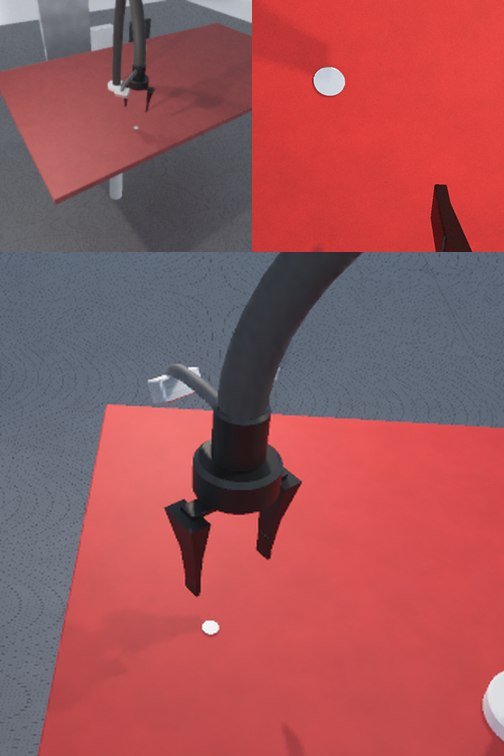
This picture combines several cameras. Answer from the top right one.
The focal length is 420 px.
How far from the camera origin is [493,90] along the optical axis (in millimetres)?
251

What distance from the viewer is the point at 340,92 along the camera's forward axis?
0.823 ft

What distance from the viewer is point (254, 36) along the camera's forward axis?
0.763 ft

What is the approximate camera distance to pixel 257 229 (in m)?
0.31

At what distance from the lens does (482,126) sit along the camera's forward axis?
264mm

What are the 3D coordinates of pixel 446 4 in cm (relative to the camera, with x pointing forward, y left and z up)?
(22.4, -3.6, 6.5)

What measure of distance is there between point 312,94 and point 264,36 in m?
0.04

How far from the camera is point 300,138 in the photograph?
26.8cm

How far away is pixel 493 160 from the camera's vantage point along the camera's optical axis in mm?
278

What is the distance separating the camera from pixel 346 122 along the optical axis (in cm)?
26.2

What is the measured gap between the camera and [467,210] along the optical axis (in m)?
0.30

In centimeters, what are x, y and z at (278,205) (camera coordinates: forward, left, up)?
(29.7, 7.0, -5.6)

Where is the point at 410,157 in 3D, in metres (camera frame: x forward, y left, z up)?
(0.276, -0.021, -0.020)
